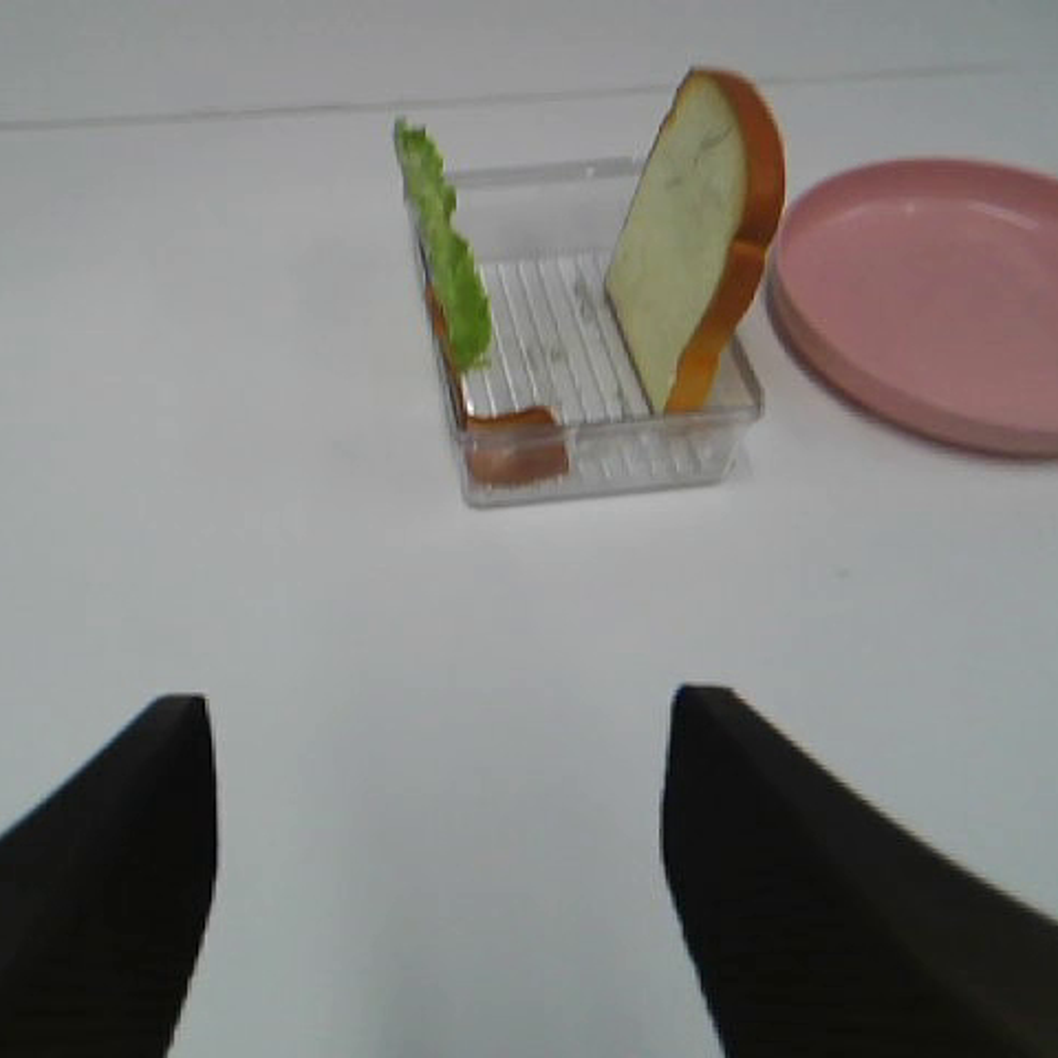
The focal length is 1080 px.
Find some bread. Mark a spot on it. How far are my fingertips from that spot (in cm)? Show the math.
Where the fingertips would meet: pixel (433, 766), depth ≈ 12.1 cm
Bread: pixel (706, 208), depth ≈ 46.2 cm
Ahead = object depth - fingertip depth = 46.2 - 12.1 = 34.1 cm
Right of the fingertips ≈ 11.5 cm
Down from the fingertips ≈ -14.7 cm
Straight-line distance = sqrt(ahead^2 + right^2 + down^2) = sqrt(34.1^2 + 11.5^2 + (-14.7)^2) = 38.9 cm
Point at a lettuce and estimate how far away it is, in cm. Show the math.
Position in the image: (455, 281)
Opposite edges: (414, 127), (480, 365)
Apparent size = sqrt((480 - 414)^2 + (365 - 127)^2) = 247 px
Physical size ≈ 11.7 cm
Distance = focal length * physical size / apparent size = 1080 * 11.7 / 247 = 51.2 cm
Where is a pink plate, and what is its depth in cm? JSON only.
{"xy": [964, 296], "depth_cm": 57.4}
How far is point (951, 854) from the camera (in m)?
0.380
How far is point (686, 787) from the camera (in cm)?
11.1
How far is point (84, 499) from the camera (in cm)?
48.3
